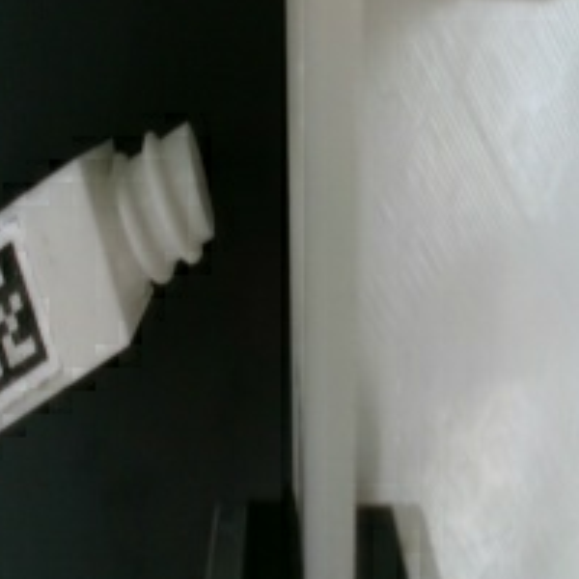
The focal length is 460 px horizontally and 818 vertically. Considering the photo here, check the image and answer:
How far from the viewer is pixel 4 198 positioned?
0.475ft

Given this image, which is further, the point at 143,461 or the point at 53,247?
the point at 143,461

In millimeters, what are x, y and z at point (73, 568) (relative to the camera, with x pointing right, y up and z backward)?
(-78, -57, -165)

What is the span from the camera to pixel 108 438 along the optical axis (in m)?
0.159

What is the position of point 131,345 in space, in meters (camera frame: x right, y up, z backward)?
(-0.054, -0.011, -0.155)

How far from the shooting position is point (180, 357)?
15.7 centimetres

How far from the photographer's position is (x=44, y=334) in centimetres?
12.3

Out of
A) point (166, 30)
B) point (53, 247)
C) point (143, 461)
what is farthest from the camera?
point (143, 461)

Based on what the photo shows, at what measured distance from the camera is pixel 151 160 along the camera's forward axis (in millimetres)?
126

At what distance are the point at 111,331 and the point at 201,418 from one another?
44 millimetres

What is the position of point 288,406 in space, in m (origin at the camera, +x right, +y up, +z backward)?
(-0.001, -0.023, -0.162)

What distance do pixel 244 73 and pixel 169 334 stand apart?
0.055 meters

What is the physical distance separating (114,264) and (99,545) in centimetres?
7.2

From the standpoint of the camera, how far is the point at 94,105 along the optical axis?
143 mm

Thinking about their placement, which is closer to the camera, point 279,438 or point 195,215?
point 195,215

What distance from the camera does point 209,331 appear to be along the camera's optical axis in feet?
0.512

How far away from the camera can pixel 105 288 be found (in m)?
0.123

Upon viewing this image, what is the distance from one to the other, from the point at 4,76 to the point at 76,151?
0.024 metres

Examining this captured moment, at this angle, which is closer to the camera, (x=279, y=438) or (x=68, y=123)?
(x=68, y=123)

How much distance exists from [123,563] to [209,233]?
8.2cm

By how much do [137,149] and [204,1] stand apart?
0.033m

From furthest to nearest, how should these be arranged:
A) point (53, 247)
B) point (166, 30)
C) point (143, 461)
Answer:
point (143, 461)
point (166, 30)
point (53, 247)

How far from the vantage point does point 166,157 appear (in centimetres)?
12.9
